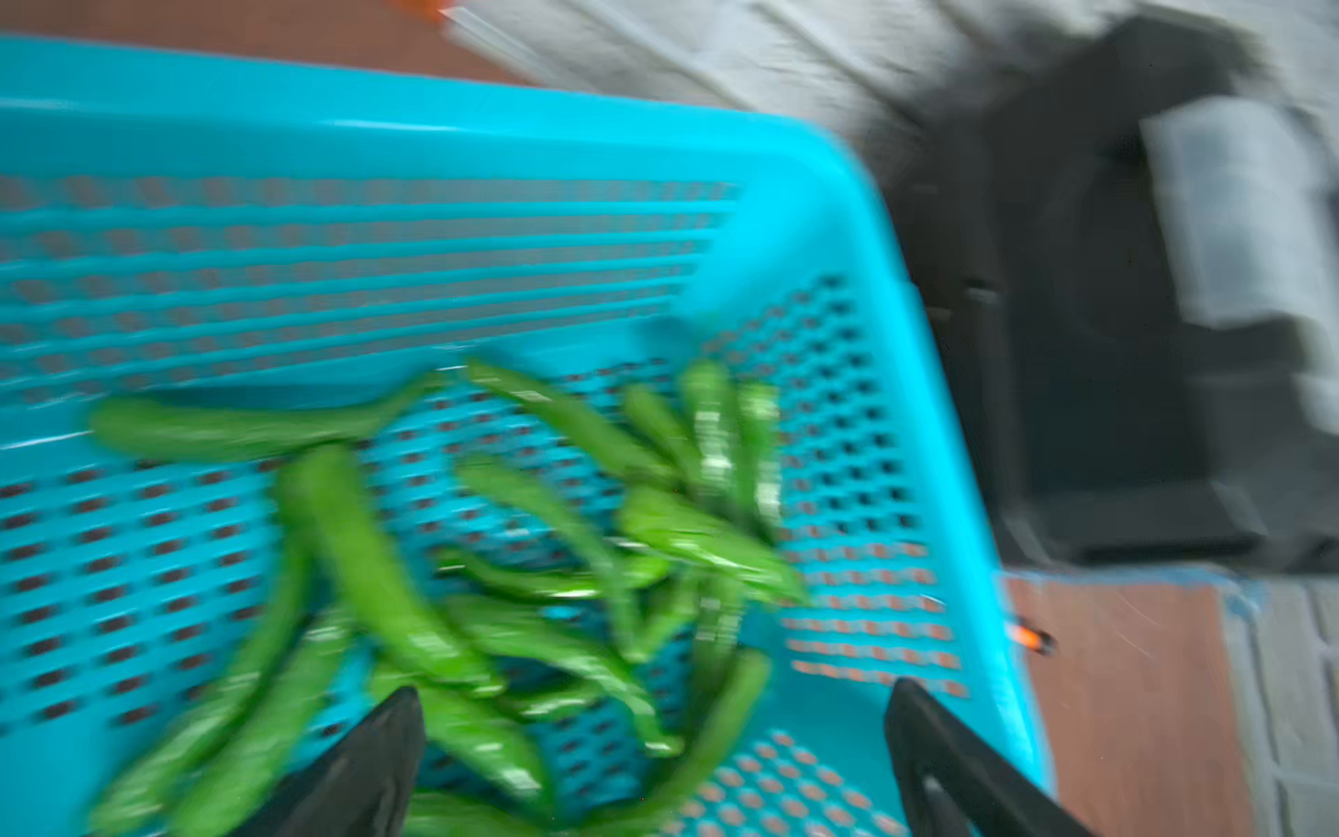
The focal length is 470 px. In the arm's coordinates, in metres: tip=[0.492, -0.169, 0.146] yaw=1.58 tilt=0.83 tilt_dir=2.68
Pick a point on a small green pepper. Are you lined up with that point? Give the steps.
Small green pepper: pixel (504, 626)
Where the gripper would land if it went straight down: (555, 628)
Gap right in the picture ~ -0.018 m
Gap up in the picture ~ 0.002 m
Picture right, in the arm's axes = (cos(yaw), sin(yaw)) = (cos(1.58), sin(1.58)) = (-0.009, 1.000)
Picture up, in the arm's axes = (-sin(yaw), cos(yaw)) = (-1.000, -0.009)
Move = gap right * picture right + gap up * picture up = -0.018 * (-0.009, 1.000) + 0.002 * (-1.000, -0.009) = (-0.002, -0.018) m
Goal = tip + move = (0.492, -0.169) + (-0.002, -0.018) = (0.490, -0.187) m
Distance to move = sqrt((-0.002)**2 + (-0.018)**2) = 0.018 m
Lined up (within 0.02 m)? 0.018 < 0.02, so yes
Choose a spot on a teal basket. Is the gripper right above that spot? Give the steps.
Teal basket: pixel (272, 234)
Where the gripper would land if it went straight down: (555, 628)
Gap right in the picture ~ -0.090 m
Gap up in the picture ~ 0.101 m
Picture right, in the arm's axes = (cos(yaw), sin(yaw)) = (cos(1.58), sin(1.58)) = (-0.009, 1.000)
Picture up, in the arm's axes = (-sin(yaw), cos(yaw)) = (-1.000, -0.009)
Move = gap right * picture right + gap up * picture up = -0.090 * (-0.009, 1.000) + 0.101 * (-1.000, -0.009) = (-0.100, -0.091) m
Goal = tip + move = (0.492, -0.169) + (-0.100, -0.091) = (0.392, -0.260) m
Distance to move = sqrt((-0.100)**2 + (-0.091)**2) = 0.135 m
Lined up (within 0.02 m)? 0.135 >= 0.02, so no
